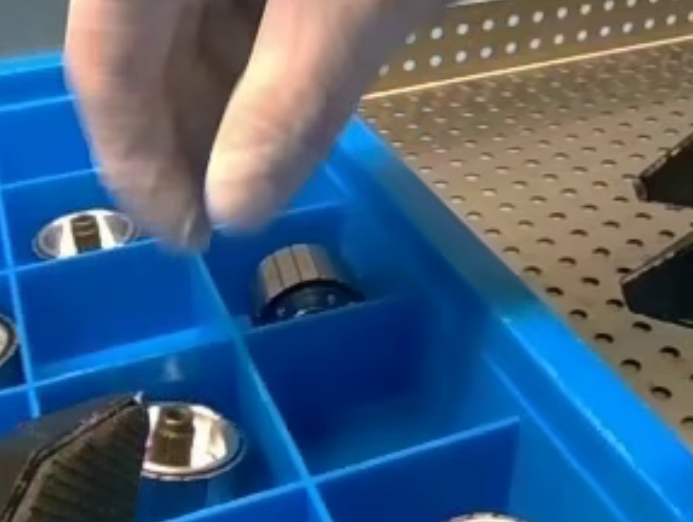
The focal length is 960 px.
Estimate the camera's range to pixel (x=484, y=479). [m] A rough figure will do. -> 0.22 m
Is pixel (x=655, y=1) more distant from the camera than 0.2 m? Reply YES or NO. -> YES
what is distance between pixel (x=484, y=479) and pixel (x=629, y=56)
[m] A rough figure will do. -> 0.38 m
